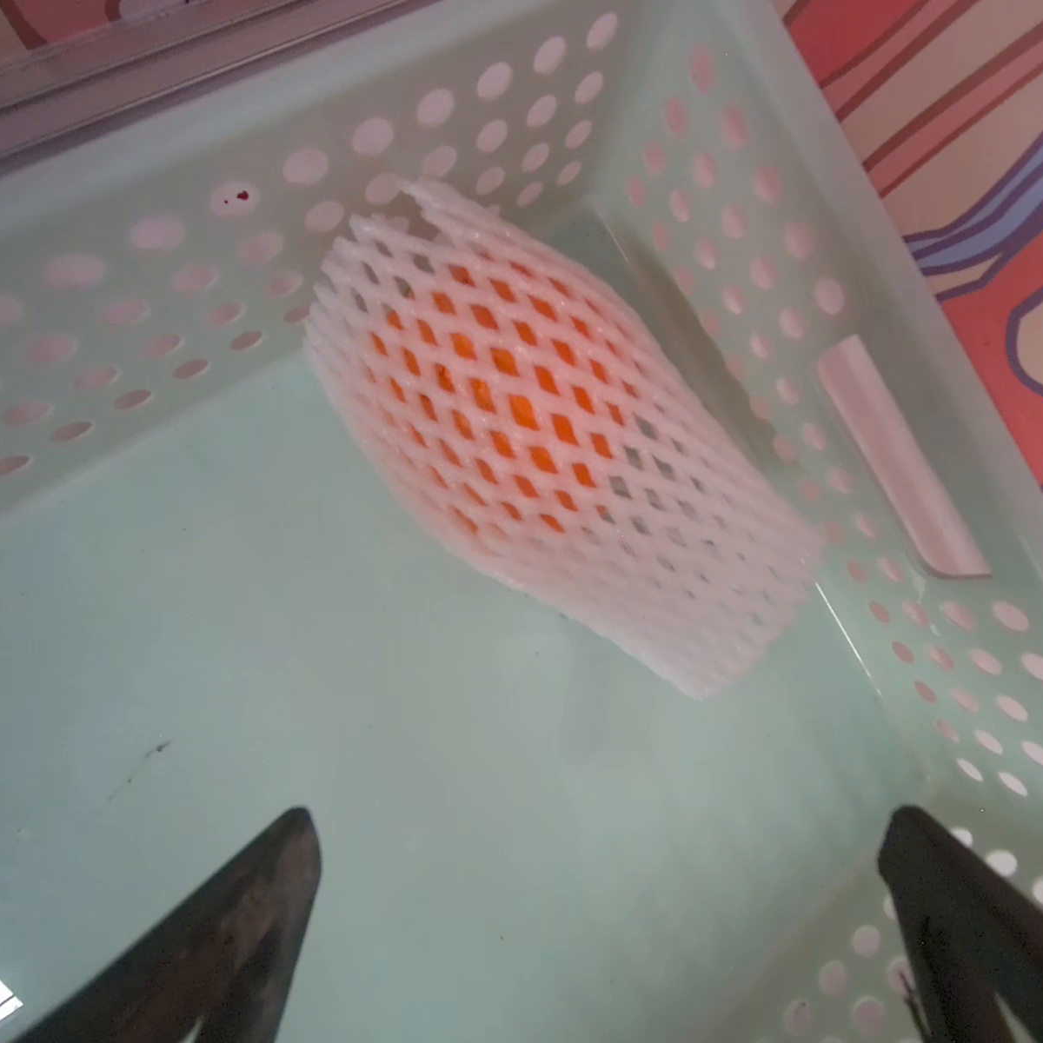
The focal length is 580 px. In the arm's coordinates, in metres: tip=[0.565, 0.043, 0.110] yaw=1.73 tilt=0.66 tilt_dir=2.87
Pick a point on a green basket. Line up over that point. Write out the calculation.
Green basket: at (33, 362)
Where the gripper would land: (512, 726)
Error right in the picture ≈ -0.103 m
Error up in the picture ≈ 0.080 m
Picture right, in the arm's axes = (cos(yaw), sin(yaw)) = (cos(1.73), sin(1.73)) = (-0.159, 0.987)
Picture up, in the arm's axes = (-sin(yaw), cos(yaw)) = (-0.987, -0.159)
Move = error right · picture right + error up · picture up = -0.103 · (-0.159, 0.987) + 0.080 · (-0.987, -0.159) = (-0.063, -0.114) m
Target = tip + move = (0.565, 0.043) + (-0.063, -0.114) = (0.502, -0.071) m
Distance to move = √((-0.063)² + (-0.114)²) = 0.130 m
Lined up before the move (within 0.02 m)? 0.130 ≥ 0.02, so no
